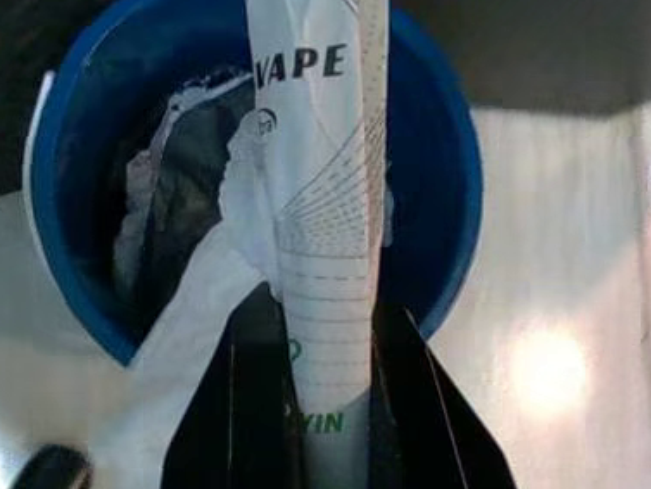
Q: Can you tell how far the spot at (577,405) is from the camera (millimetres)? Number only.
A: 821
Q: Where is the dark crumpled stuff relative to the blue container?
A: The dark crumpled stuff is inside the blue container.
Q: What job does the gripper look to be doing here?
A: It seems to be putting trash into a bin or taking it out.
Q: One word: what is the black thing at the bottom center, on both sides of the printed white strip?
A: Gripper
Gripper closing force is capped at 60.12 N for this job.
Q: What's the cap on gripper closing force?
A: The closing force is capped at 60.12 N.
